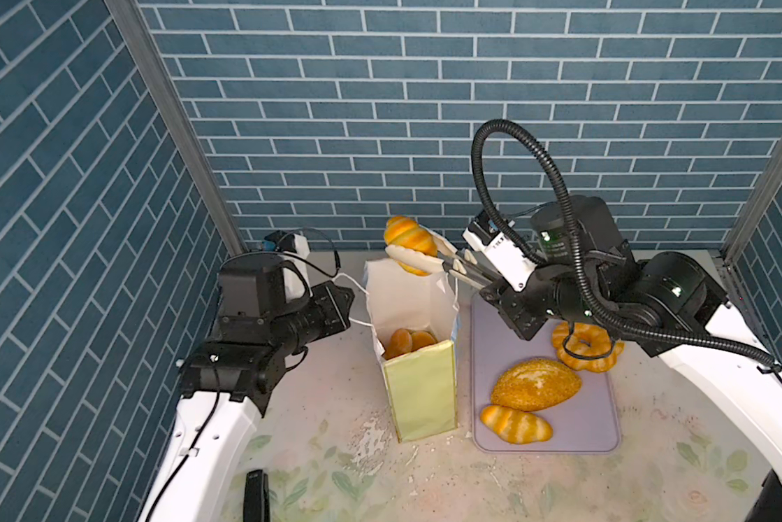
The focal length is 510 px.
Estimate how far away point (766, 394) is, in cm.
42.6
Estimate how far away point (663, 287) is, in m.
0.433
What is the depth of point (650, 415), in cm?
97.4
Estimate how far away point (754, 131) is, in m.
1.043
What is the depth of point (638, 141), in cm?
105.5
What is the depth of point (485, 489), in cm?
88.5
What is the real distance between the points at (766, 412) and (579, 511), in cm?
51.1
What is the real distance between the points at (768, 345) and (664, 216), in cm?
36.5
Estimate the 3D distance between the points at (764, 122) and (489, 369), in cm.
73.4
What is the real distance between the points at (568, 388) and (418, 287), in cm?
34.0
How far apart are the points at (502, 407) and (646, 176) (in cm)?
59.6
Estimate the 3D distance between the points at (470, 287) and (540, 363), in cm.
29.1
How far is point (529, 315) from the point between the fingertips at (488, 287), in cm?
10.2
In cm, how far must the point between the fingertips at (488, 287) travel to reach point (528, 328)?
10.7
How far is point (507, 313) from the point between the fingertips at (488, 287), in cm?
10.8
